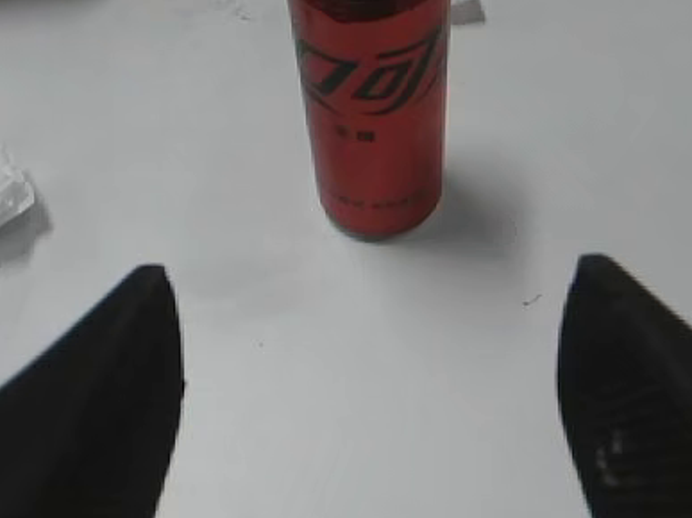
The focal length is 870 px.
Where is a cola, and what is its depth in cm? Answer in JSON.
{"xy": [365, 63], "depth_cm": 28.9}
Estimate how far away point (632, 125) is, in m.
0.416
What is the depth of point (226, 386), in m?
0.342
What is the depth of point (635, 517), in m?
0.096
